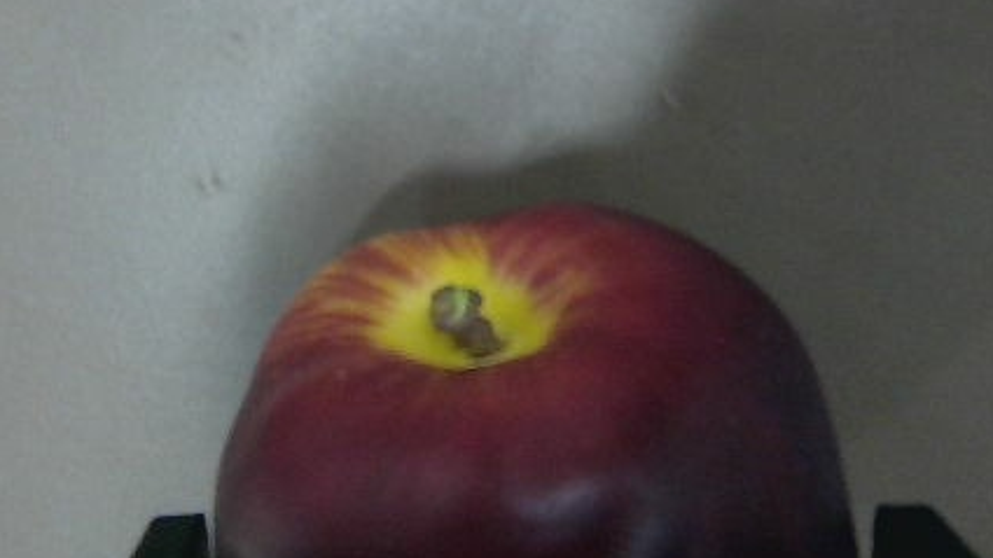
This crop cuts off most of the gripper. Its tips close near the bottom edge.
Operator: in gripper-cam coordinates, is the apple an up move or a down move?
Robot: Up.
